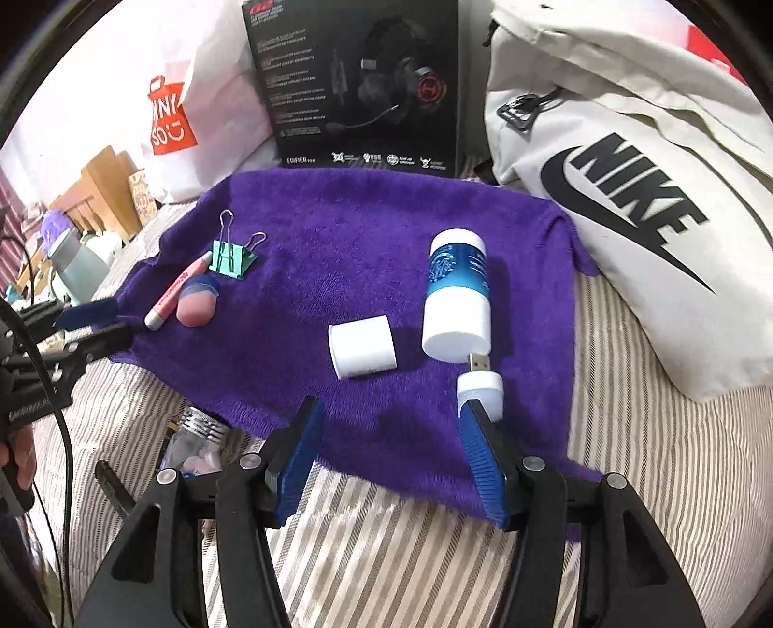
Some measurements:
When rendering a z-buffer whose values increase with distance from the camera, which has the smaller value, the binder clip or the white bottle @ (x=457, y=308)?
The white bottle
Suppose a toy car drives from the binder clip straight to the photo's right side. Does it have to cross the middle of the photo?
Yes
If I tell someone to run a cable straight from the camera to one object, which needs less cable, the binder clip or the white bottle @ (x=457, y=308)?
The white bottle
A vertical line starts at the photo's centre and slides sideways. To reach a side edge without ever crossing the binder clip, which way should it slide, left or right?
Right
